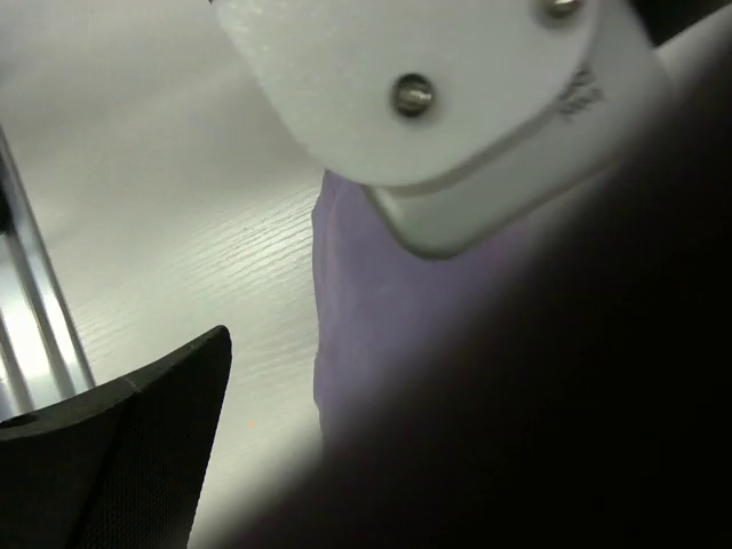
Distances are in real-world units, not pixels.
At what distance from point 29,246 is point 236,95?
0.162 meters

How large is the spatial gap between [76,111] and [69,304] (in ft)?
0.396

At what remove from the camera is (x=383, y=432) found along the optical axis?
240 mm

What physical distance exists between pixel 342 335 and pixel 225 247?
0.086m

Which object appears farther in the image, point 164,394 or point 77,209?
point 77,209

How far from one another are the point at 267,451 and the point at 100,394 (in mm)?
177

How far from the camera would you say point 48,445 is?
0.064 m

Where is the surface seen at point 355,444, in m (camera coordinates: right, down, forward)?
(-0.005, 0.092, 0.242)

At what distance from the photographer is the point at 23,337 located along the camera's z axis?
276 millimetres

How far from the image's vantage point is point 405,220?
69 mm

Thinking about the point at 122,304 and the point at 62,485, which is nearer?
the point at 62,485

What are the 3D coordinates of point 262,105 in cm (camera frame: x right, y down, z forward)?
(-5.9, -9.8, 25.8)

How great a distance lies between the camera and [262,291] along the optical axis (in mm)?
255

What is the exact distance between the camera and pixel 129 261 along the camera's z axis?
26.8cm

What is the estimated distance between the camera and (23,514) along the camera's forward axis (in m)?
0.062

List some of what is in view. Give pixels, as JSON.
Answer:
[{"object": "lavender cloth", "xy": [389, 309]}]

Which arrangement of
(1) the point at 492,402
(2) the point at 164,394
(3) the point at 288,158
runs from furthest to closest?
(3) the point at 288,158, (1) the point at 492,402, (2) the point at 164,394

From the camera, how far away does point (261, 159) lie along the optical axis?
25.7 centimetres
